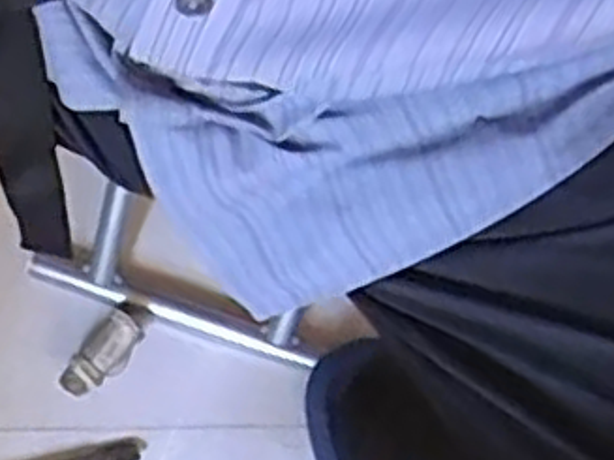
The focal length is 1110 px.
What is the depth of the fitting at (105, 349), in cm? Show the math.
Opposite edges: (138, 306), (74, 396)
Real size ~ 8.1 cm
Size in pixels = sqrt((138 - 74)**2 + (396 - 306)**2) = 110 px
Distance = focal length * real size / size in pixels = 1110 * 8.1 / 110 = 81.7 cm
